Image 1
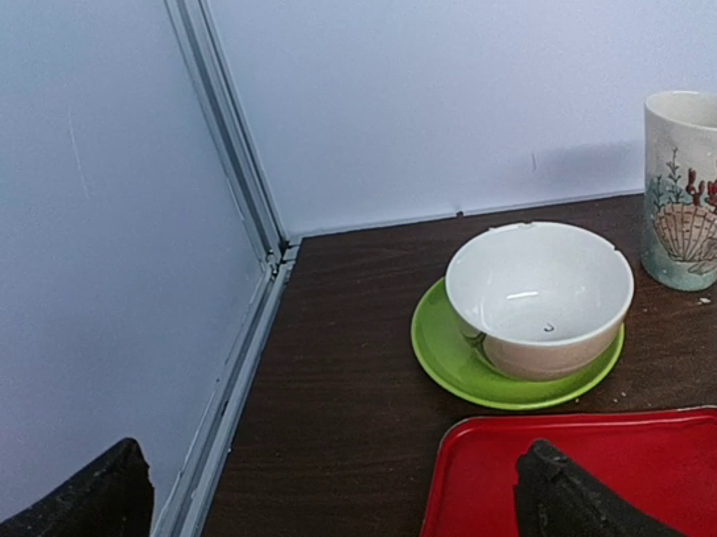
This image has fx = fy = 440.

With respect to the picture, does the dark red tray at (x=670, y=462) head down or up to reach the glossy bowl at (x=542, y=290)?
up
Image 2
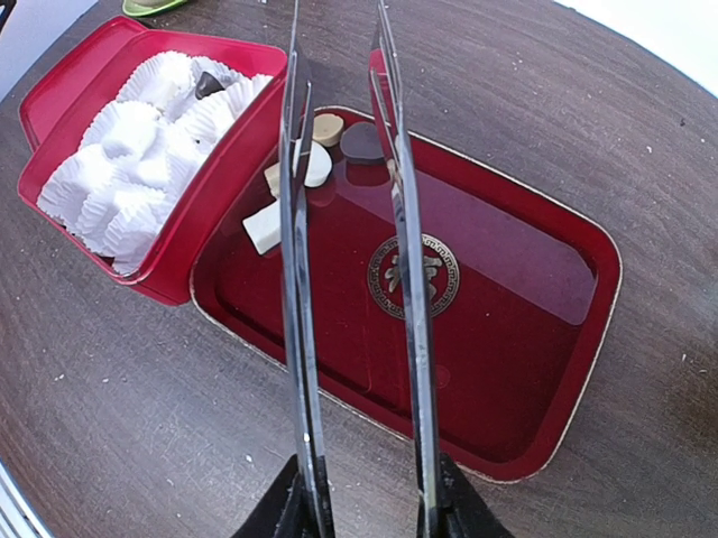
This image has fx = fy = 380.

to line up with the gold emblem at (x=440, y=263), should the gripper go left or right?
right
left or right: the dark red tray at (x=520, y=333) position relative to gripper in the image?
right
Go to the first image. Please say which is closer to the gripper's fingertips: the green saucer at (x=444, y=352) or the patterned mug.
the green saucer
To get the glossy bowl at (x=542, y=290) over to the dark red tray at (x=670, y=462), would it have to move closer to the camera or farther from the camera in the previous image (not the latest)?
closer
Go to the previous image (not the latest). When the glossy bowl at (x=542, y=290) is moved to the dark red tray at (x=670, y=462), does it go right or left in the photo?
right
